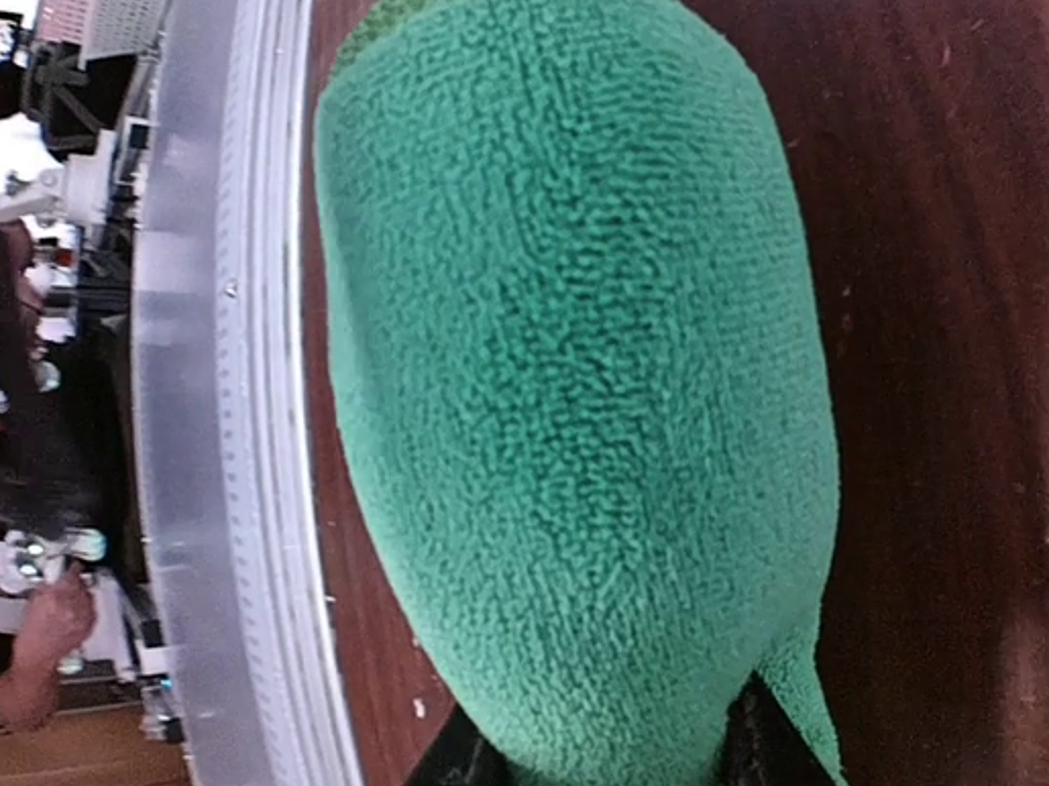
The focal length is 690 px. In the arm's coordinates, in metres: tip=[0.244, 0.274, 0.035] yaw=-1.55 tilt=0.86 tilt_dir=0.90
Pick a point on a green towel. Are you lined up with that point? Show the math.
Green towel: at (567, 367)
Spot straight below the gripper: (729, 634)
Offset right in the picture ≈ 0.020 m, ignoring height (the point only appears left of the landing spot because of the viewpoint)
Offset up in the picture ≈ 0.048 m
Picture right, in the arm's axes = (cos(yaw), sin(yaw)) = (cos(-1.55), sin(-1.55)) = (0.021, -1.000)
Picture up, in the arm's axes = (-sin(yaw), cos(yaw)) = (1.000, 0.021)
Move = offset right * picture right + offset up * picture up = 0.020 * (0.021, -1.000) + 0.048 * (1.000, 0.021) = (0.048, -0.019) m
Target = tip + move = (0.244, 0.274) + (0.048, -0.019) = (0.292, 0.255) m
Length of the move = sqrt(0.048^2 + (-0.019)^2) = 0.052 m
Lined up (within 0.02 m)? 0.052 >= 0.02, so no
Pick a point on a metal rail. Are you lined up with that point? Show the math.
Metal rail: at (231, 448)
Spot straight below the gripper: (729, 634)
Offset right in the picture ≈ -0.302 m
Offset up in the picture ≈ 0.012 m
Picture right, in the arm's axes = (cos(yaw), sin(yaw)) = (cos(-1.55), sin(-1.55)) = (0.021, -1.000)
Picture up, in the arm's axes = (-sin(yaw), cos(yaw)) = (1.000, 0.021)
Move = offset right * picture right + offset up * picture up = -0.302 * (0.021, -1.000) + 0.012 * (1.000, 0.021) = (0.006, 0.302) m
Target = tip + move = (0.244, 0.274) + (0.006, 0.302) = (0.250, 0.576) m
Length of the move = sqrt(0.006^2 + 0.302^2) = 0.302 m
Lined up (within 0.02 m)? 0.302 >= 0.02, so no
